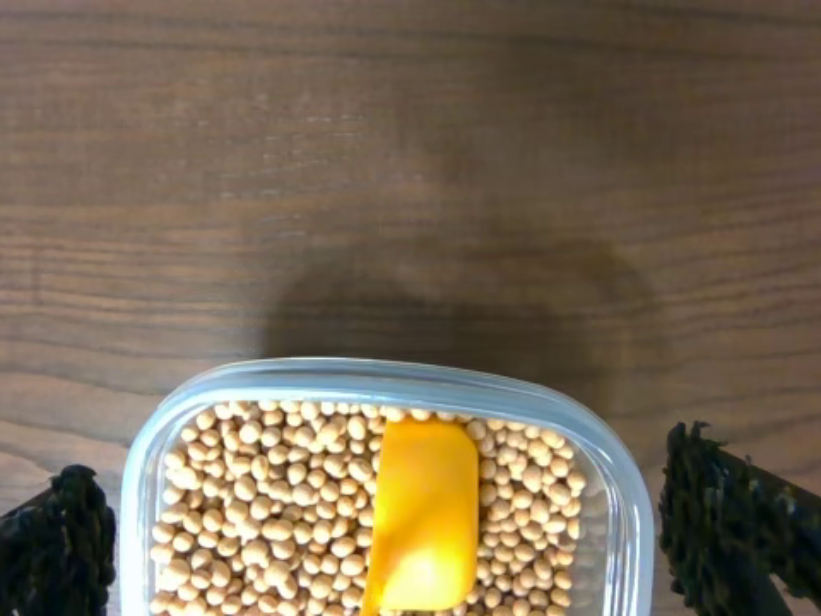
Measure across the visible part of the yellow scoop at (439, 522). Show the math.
Actual size ≈ 3.2 cm
Opposite edges: (376, 514), (478, 527)
Size in the image = √((478 - 376)² + (527 - 514)²) = 103 px
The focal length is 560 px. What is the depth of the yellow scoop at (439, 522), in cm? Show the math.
Distance = focal length × actual size / size in the image = 560 × 3.2 / 103 = 17.4 cm
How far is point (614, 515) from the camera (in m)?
0.163
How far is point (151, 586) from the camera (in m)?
0.175
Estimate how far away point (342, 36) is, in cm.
22.5
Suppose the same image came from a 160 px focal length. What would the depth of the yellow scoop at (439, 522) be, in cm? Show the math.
Distance = focal length × actual size / size in the image = 160 × 3.2 / 103 = 5.0 cm
